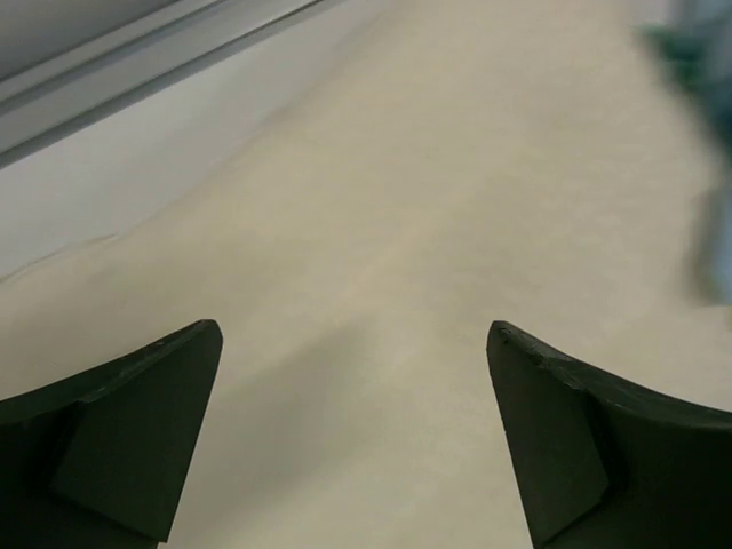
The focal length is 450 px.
the metal rail located at (136, 69) z distance from camera	30.1 cm
the surface at (118, 360) z-depth	10.5 cm
